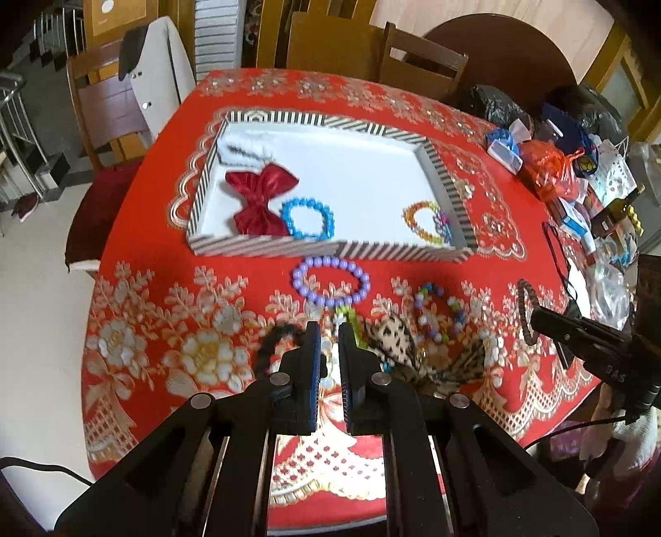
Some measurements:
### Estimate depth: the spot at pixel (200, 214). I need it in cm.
About 24.2 cm.

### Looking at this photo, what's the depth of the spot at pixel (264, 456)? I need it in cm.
About 5.0 cm.

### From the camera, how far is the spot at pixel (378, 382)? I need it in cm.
About 7.7 cm.

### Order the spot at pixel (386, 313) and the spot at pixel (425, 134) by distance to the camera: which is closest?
The spot at pixel (386, 313).

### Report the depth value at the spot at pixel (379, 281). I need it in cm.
About 27.1 cm.

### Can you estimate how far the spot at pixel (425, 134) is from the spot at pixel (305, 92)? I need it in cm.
About 26.7 cm.

